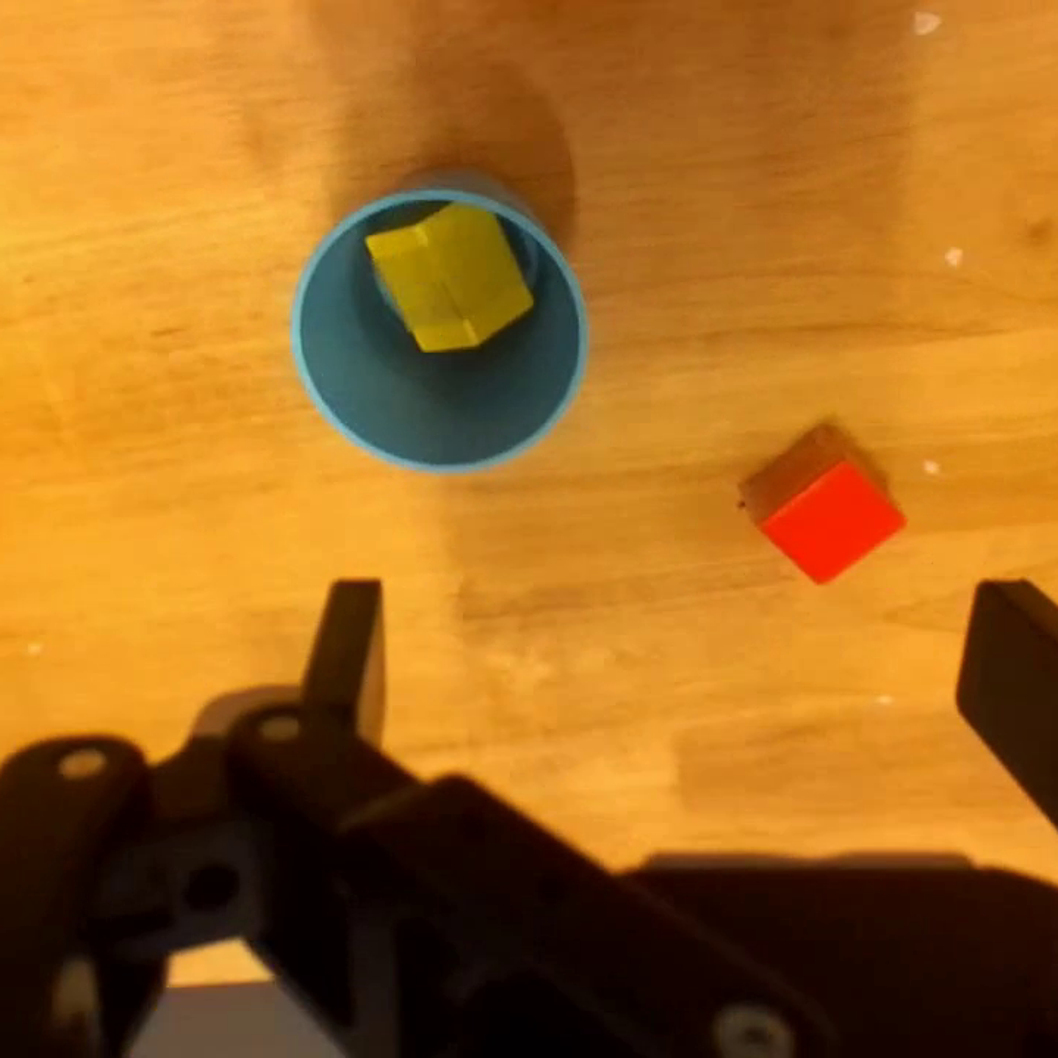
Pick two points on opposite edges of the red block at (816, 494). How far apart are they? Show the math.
True size ≈ 4.6 cm
Edges: (782, 451), (865, 556)
Size in the image = √((865 - 782)² + (556 - 451)²) = 134 px
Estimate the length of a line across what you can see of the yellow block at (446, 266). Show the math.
True size ≈ 3.9 cm
Edges: (426, 218), (480, 344)
Size in the image = √((480 - 426)² + (344 - 218)²) = 137 px
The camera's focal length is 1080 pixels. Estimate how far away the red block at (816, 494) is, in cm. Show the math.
Distance = focal length × true size / size in the image = 1080 × 4.6 / 134 = 37.1 cm
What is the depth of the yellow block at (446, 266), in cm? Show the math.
Distance = focal length × true size / size in the image = 1080 × 3.9 / 137 = 30.7 cm
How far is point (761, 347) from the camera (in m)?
0.372
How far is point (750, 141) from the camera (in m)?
0.340
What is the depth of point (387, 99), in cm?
33.9
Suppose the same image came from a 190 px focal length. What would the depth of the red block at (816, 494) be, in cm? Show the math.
Distance = focal length × true size / size in the image = 190 × 4.6 / 134 = 6.5 cm
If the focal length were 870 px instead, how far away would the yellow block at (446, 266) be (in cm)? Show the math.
Distance = focal length × true size / size in the image = 870 × 3.9 / 137 = 24.8 cm
